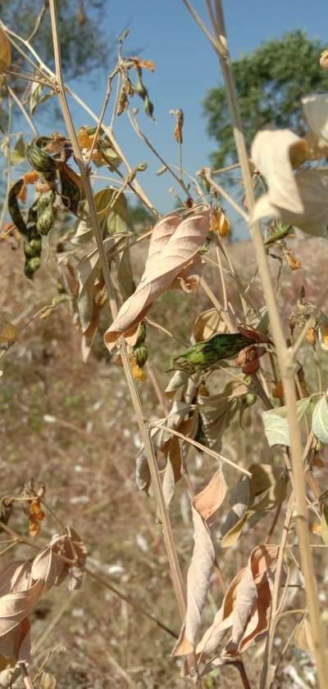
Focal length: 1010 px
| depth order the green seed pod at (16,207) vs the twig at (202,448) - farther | the green seed pod |
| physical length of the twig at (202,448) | 5.7 cm |
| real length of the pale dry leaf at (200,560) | 9.8 cm |
